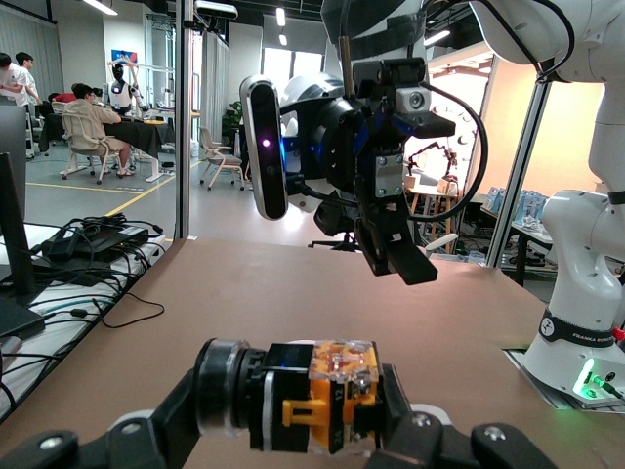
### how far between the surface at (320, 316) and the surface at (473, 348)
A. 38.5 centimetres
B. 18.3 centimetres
A

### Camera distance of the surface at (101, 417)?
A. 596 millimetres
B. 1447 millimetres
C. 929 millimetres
A

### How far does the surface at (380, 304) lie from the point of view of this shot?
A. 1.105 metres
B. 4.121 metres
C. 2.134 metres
A

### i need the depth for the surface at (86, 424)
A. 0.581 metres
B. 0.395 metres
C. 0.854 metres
A

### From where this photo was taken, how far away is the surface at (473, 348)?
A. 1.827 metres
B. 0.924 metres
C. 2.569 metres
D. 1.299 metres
B

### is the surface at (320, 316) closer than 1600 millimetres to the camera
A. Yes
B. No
A

